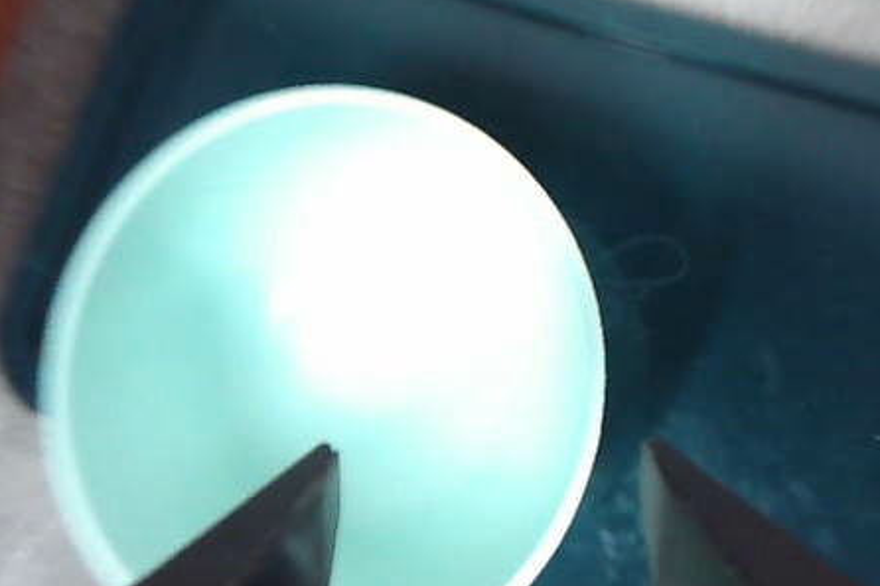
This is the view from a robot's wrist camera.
How close are the fingertips to the bowl at (322, 381), distance-wise (centimetres)?
12.5 cm.
